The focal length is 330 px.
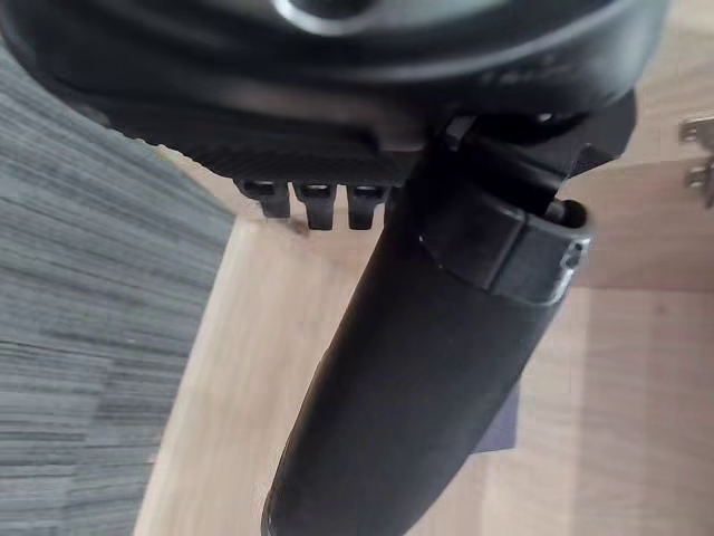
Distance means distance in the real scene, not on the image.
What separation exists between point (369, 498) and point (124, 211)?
2.145ft

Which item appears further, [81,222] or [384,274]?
[81,222]

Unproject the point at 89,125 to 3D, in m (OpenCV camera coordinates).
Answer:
(-0.425, -0.243, 0.508)

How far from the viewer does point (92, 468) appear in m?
0.53

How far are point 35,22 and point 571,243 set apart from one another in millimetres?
70

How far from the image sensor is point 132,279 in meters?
0.56

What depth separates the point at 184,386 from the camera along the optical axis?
61.7 centimetres

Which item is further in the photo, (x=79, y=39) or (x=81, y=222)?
(x=81, y=222)

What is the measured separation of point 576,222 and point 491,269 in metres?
0.02

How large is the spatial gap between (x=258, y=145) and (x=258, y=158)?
0.01 m

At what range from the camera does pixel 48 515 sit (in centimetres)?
48.5

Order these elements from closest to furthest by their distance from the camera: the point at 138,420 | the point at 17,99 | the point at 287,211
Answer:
1. the point at 287,211
2. the point at 17,99
3. the point at 138,420

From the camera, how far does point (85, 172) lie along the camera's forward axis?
510mm

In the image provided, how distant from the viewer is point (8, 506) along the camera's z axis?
0.45 metres

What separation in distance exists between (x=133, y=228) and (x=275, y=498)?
0.63m

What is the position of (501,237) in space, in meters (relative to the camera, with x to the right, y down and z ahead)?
(0.018, -0.007, 0.045)

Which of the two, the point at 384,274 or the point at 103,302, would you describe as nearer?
the point at 384,274

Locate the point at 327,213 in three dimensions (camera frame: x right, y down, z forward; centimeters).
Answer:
(-1.9, -3.2, 14.8)

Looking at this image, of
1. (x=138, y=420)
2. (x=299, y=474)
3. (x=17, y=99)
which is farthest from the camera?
(x=138, y=420)

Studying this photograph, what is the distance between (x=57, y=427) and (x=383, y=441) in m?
0.67

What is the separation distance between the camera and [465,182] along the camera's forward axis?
0.05m

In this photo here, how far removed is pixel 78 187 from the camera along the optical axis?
0.51m

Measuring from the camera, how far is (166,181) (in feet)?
1.97
